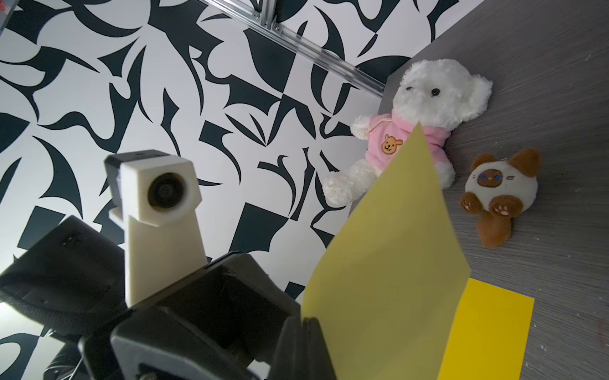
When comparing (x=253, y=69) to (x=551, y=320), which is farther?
(x=253, y=69)

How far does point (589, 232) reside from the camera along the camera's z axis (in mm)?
219

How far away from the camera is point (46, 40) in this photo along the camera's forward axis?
0.592m

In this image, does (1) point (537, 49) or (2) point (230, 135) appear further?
(2) point (230, 135)

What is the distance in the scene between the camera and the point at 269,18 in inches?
26.68

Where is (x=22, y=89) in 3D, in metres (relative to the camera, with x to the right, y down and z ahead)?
(-0.668, -0.224, 0.574)

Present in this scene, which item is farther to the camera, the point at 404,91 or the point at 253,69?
the point at 253,69

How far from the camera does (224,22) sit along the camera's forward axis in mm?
704

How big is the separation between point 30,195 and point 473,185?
0.900m

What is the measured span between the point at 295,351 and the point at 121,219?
0.120 meters

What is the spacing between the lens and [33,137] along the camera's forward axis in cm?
57.3

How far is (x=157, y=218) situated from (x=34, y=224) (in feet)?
2.314

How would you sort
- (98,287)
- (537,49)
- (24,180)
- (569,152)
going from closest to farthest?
(98,287) → (569,152) → (537,49) → (24,180)

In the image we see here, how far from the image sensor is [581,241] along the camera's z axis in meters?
0.222

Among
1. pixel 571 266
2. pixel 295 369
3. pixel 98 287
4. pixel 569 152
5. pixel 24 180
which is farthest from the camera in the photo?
pixel 24 180

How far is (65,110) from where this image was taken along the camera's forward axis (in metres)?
0.592

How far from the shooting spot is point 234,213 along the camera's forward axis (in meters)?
0.684

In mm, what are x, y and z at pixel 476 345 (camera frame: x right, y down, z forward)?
(203, 171, 276)

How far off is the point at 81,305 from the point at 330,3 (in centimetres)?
70.1

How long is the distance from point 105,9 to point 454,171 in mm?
894

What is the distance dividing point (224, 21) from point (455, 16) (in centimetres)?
59.8

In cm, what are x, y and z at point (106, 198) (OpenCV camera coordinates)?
(-49.7, 2.0, 60.4)

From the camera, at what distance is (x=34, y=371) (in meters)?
0.551
